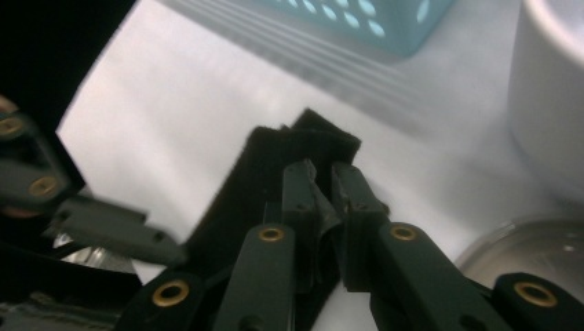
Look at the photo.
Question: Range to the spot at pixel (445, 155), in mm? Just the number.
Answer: 128

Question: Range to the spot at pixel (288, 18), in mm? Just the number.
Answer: 195

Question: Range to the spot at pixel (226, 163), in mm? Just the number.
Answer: 188

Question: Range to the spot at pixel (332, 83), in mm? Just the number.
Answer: 166

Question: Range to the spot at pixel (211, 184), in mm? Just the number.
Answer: 190

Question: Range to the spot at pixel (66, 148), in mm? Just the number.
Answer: 294

